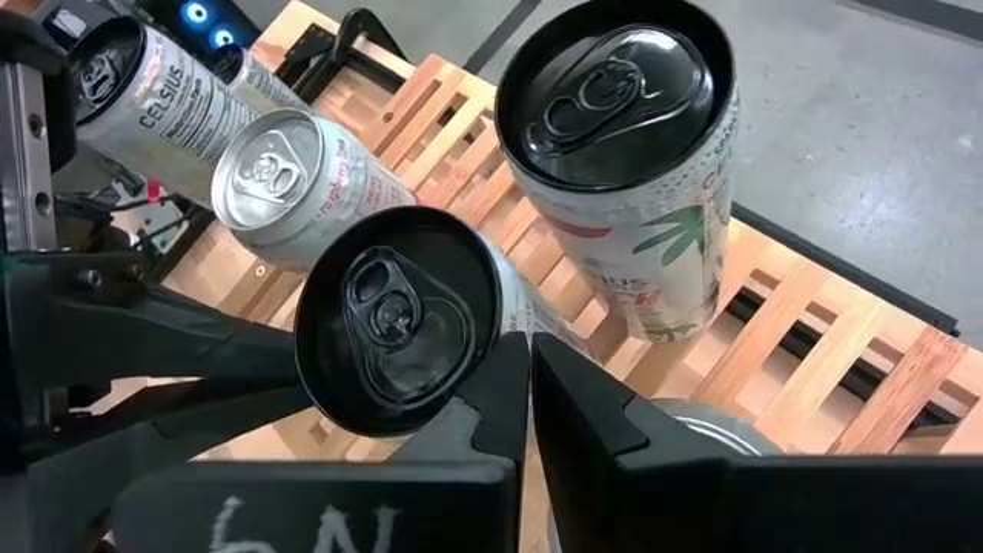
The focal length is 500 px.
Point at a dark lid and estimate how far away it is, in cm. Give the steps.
Location: (401, 301)
Endpoints: (319, 406), (467, 228)
Size in pixels = √((467 − 319)² + (406 − 228)²) = 231 px
True size ≈ 5.4 cm
Depth = focal length × true size ÷ size in pixels = 500 × 5.4 ÷ 231 = 11.7 cm
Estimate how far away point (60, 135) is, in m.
0.153
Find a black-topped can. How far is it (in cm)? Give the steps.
Location: (619, 102)
Endpoints: (513, 170), (730, 170)
Size in pixels = 730 − 513 = 217 px
True size ≈ 5.0 cm
Depth = focal length × true size ÷ size in pixels = 500 × 5.0 ÷ 217 = 11.5 cm
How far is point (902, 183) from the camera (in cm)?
111.5
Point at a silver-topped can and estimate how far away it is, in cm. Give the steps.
Location: (301, 182)
Endpoints: (247, 247), (355, 139)
Size in pixels = √((355 − 247)² + (247 − 139)²) = 153 px
True size ≈ 6.0 cm
Depth = focal length × true size ÷ size in pixels = 500 × 6.0 ÷ 153 = 19.6 cm
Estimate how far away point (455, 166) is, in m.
0.316
